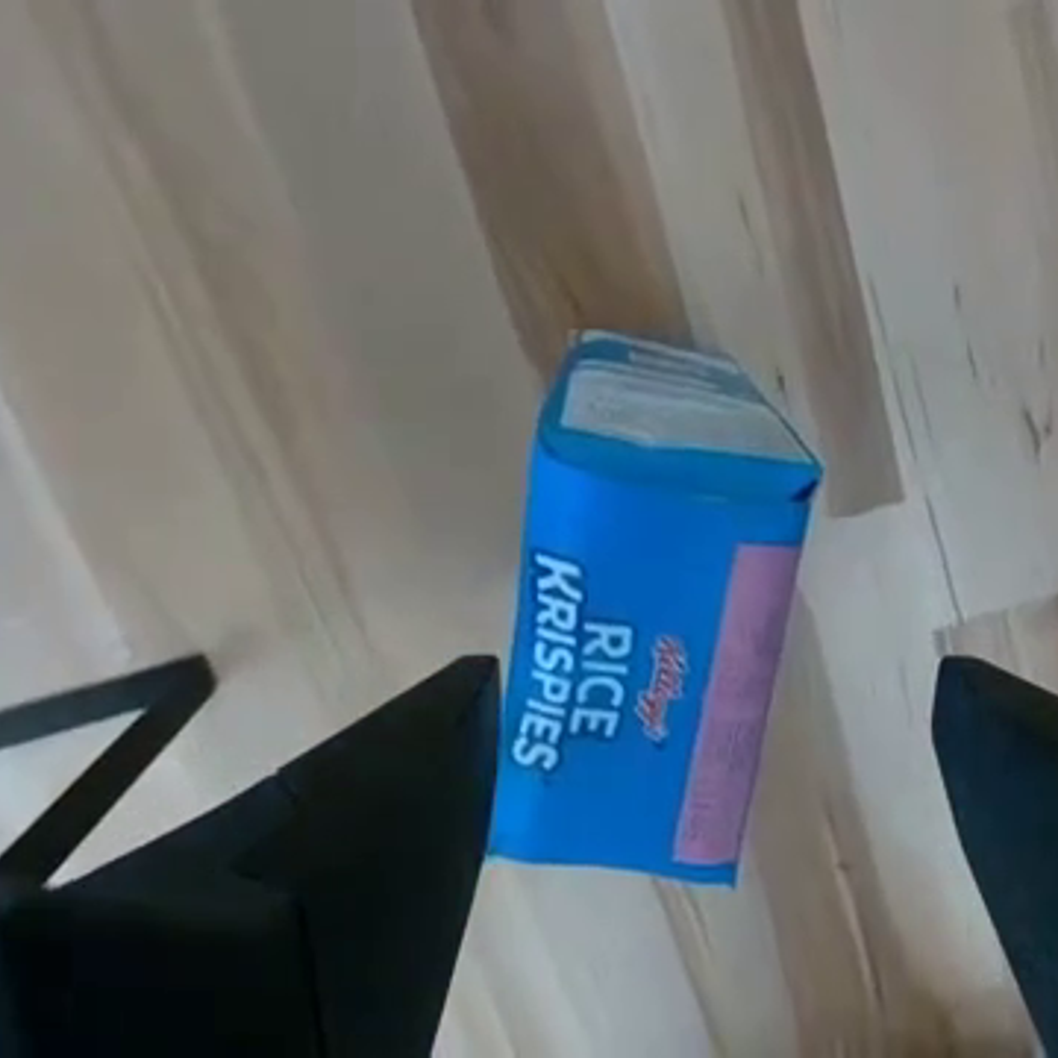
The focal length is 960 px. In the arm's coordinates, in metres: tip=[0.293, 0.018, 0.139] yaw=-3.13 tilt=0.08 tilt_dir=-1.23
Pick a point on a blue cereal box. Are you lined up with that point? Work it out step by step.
Blue cereal box: at (674, 483)
Where the gripper would land: (720, 621)
Offset right in the image: about -0.007 m
Offset up in the image: about 0.020 m
Image right, in the arm's axes = (cos(yaw), sin(yaw)) = (cos(-3.13), sin(-3.13)) = (-1.000, -0.012)
Image up, in the arm's axes = (-sin(yaw), cos(yaw)) = (0.012, -1.000)
Move = offset right * image right + offset up * image up = -0.007 * (-1.000, -0.012) + 0.020 * (0.012, -1.000) = (0.007, -0.020) m
New position = tip + move = (0.293, 0.018) + (0.007, -0.020) = (0.300, -0.002) m
Length of the move = sqrt(0.007^2 + (-0.020)^2) = 0.021 m
Lined up (within 0.02 m)? 0.021 >= 0.02, so no
